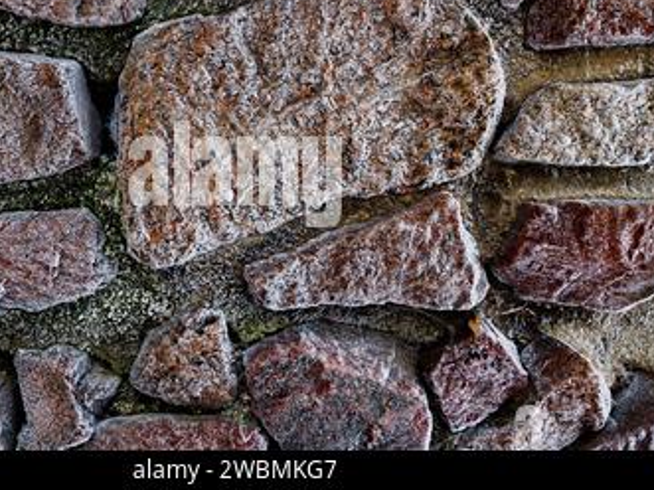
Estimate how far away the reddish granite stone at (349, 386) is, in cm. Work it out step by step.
Opposite edges: (247, 387), (424, 388)
Real span ~ 15.0 cm
Span in pixels = sqrt((424 - 247)**2 + (388 - 387)**2) = 177 px
Focal length ~ 940 px
Distance from the camera = focal length * real span / span in pixels = 940 * 15.0 / 177 = 79.7 cm
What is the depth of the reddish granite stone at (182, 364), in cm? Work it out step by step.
Opposite edges: (128, 376), (237, 376)
Real span ~ 9.2 cm
Span in pixels = 237 - 128 = 109 px
Distance from the camera = focal length * real span / span in pixels = 940 * 9.2 / 109 = 79.3 cm
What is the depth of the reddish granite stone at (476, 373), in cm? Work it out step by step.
Opposite edges: (439, 409), (515, 343)
Real span ~ 8.7 cm
Span in pixels = sqrt((515 - 439)**2 + (409 - 343)**2) = 101 px
Distance from the camera = focal length * real span / span in pixels = 940 * 8.7 / 101 = 81.0 cm
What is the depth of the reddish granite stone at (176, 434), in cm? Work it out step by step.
Opposite edges: (88, 441), (267, 441)
Real span ~ 15.1 cm
Span in pixels = 267 - 88 = 179 px
Distance from the camera = focal length * real span / span in pixels = 940 * 15.1 / 179 = 79.3 cm
